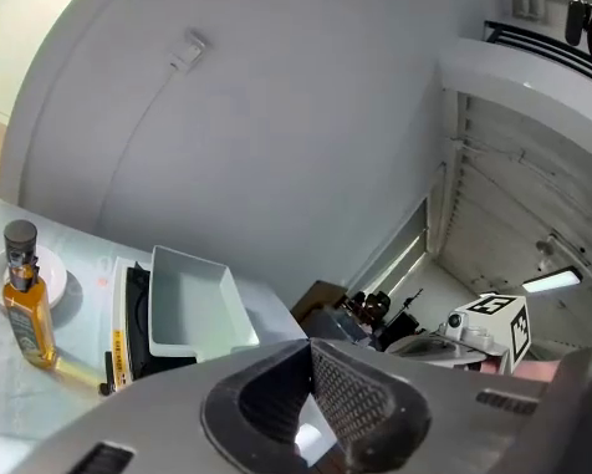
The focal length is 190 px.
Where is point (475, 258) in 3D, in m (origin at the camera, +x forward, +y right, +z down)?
(2.760, 3.524, 0.359)

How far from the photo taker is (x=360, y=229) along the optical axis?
1.317 m

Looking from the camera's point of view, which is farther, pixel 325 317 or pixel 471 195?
pixel 471 195

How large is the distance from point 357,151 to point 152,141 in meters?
0.868

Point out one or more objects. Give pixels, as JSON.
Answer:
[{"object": "stove", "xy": [136, 325]}, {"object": "bottle", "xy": [26, 301]}, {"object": "pan", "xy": [192, 301]}]

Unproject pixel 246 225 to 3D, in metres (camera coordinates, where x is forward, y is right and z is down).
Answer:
(0.797, -0.210, -0.049)

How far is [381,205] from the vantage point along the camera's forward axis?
1.305 m

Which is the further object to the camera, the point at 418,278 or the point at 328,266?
the point at 418,278

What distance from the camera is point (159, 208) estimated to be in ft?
1.842

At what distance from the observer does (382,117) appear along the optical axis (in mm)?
843

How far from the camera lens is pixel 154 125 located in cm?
42.8

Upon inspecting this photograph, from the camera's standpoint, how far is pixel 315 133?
724 mm

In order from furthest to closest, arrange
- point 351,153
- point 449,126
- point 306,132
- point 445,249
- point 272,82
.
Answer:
point 445,249
point 449,126
point 351,153
point 306,132
point 272,82

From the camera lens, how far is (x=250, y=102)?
1.772ft

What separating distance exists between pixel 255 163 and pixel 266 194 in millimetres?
140

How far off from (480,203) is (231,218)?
8.978ft

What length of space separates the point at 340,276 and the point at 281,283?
24.16 inches

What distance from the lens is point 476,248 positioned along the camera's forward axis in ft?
8.202
